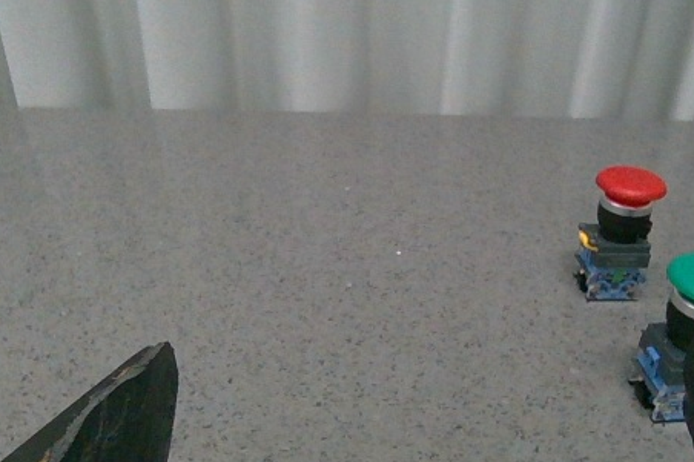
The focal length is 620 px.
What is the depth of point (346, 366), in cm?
32.0
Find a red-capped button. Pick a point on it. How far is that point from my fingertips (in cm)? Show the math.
Where the fingertips would meet: pixel (416, 357), depth ≈ 10.2 cm
Red-capped button: pixel (628, 184), depth ≈ 33.9 cm
Ahead = object depth - fingertip depth = 33.9 - 10.2 = 23.7 cm
Right of the fingertips ≈ 13.8 cm
Down from the fingertips ≈ -4.6 cm
Distance = sqrt(ahead^2 + right^2 + down^2) = sqrt(23.7^2 + 13.8^2 + (-4.6)^2) = 27.8 cm
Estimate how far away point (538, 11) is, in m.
0.630
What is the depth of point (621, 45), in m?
0.635
